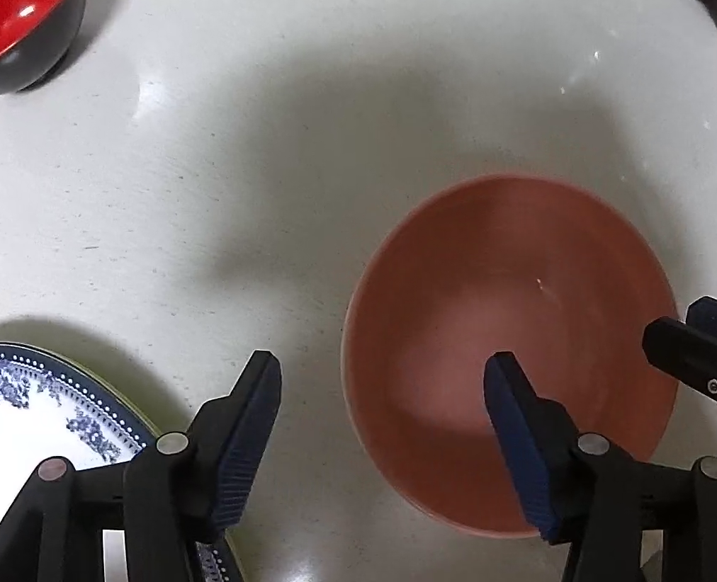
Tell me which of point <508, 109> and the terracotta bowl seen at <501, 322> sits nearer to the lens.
terracotta bowl seen at <501, 322>
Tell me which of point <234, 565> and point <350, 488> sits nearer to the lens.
point <234, 565>
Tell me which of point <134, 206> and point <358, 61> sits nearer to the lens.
point <134, 206>
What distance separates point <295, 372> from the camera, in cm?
18.2
